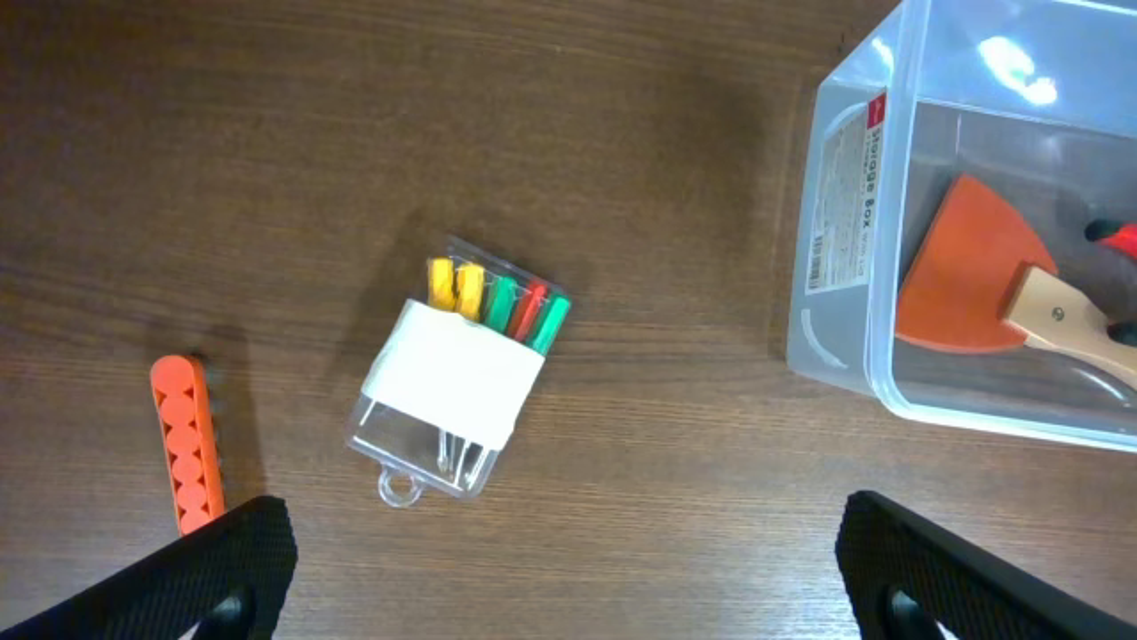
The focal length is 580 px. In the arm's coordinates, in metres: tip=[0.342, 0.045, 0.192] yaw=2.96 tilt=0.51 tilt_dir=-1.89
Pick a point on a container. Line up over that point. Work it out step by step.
Container: pixel (985, 89)
Spot straight below the gripper: (537, 408)
Error right in the picture ~ 0.233 m
Error up in the picture ~ 0.169 m
Picture right, in the arm's axes = (cos(yaw), sin(yaw)) = (cos(2.96), sin(2.96)) = (-0.984, 0.181)
Picture up, in the arm's axes = (-sin(yaw), cos(yaw)) = (-0.181, -0.984)
Move = error right * picture right + error up * picture up = 0.233 * (-0.984, 0.181) + 0.169 * (-0.181, -0.984) = (-0.260, -0.124) m
New position = tip + move = (0.342, 0.045) + (-0.260, -0.124) = (0.082, -0.079) m
Distance to move = sqrt((-0.260)**2 + (-0.124)**2) = 0.288 m
Lined up already (within 0.02 m)? 0.288 >= 0.02, so no
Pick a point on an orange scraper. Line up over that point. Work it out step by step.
Orange scraper: pixel (988, 303)
Spot straight below the gripper: (537, 408)
Error right in the picture ~ 0.244 m
Error up in the picture ~ 0.058 m
Picture right, in the arm's axes = (cos(yaw), sin(yaw)) = (cos(2.96), sin(2.96)) = (-0.984, 0.181)
Picture up, in the arm's axes = (-sin(yaw), cos(yaw)) = (-0.181, -0.984)
Move = error right * picture right + error up * picture up = 0.244 * (-0.984, 0.181) + 0.058 * (-0.181, -0.984) = (-0.251, -0.013) m
New position = tip + move = (0.342, 0.045) + (-0.251, -0.013) = (0.091, 0.032) m
Distance to move = sqrt((-0.251)**2 + (-0.013)**2) = 0.251 m
Lined up already (within 0.02 m)? 0.251 >= 0.02, so no
